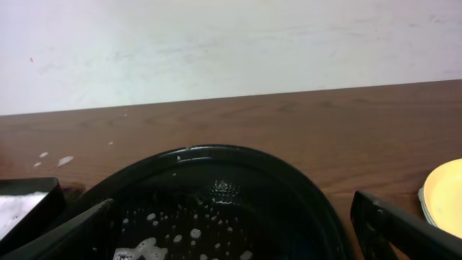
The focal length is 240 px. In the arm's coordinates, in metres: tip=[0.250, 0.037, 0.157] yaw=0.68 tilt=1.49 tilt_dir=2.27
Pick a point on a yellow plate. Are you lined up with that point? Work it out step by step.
Yellow plate: at (443, 183)
Spot straight below the gripper: below the picture
Offset right in the picture ~ 0.239 m
Offset up in the picture ~ 0.153 m
Picture right, in the arm's axes = (cos(yaw), sin(yaw)) = (cos(0.68), sin(0.68)) = (0.778, 0.629)
Picture up, in the arm's axes = (-sin(yaw), cos(yaw)) = (-0.629, 0.778)
Move = offset right * picture right + offset up * picture up = 0.239 * (0.778, 0.629) + 0.153 * (-0.629, 0.778) = (0.090, 0.269) m
New position = tip + move = (0.250, 0.037) + (0.090, 0.269) = (0.340, 0.306) m
Distance to move = sqrt(0.090**2 + 0.269**2) = 0.284 m
Lined up (within 0.02 m)? 0.284 >= 0.02, so no
